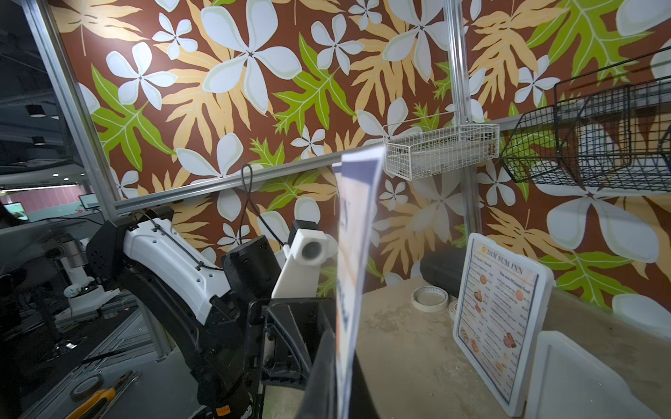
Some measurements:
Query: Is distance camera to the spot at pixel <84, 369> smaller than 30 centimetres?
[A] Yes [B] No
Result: B
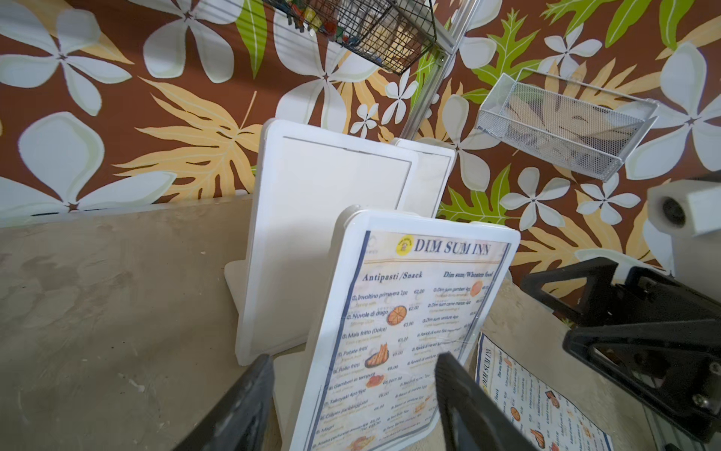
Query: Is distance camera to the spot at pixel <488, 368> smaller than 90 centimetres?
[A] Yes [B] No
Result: A
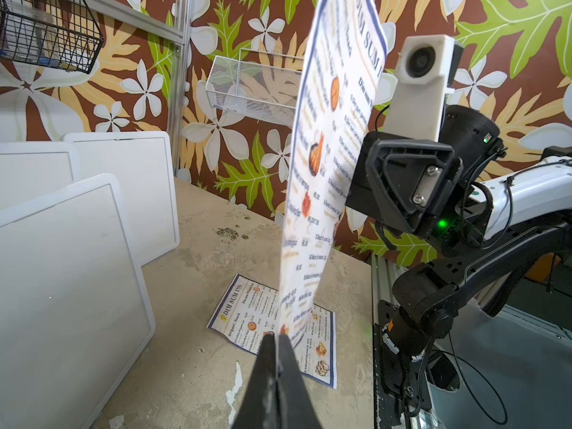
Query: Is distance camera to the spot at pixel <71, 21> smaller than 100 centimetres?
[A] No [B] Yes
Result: B
